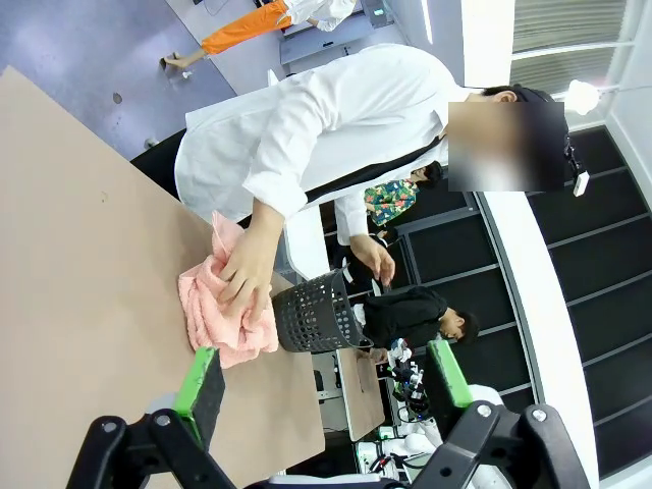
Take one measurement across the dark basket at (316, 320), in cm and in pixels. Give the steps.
Actual span ~ 20.8 cm
Edge pixels: (302, 283), (328, 351)
Span in the image = sqrt((328 - 302)**2 + (351 - 283)**2) = 73 px
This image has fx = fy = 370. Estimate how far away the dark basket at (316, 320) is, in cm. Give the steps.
Depth = focal length * actual span / span in the image = 370 * 20.8 / 73 = 105.4 cm
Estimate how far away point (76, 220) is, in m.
0.451
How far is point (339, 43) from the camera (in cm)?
478.7
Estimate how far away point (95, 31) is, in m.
1.630
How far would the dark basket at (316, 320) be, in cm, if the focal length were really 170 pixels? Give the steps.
Depth = focal length * actual span / span in the image = 170 * 20.8 / 73 = 48.4 cm
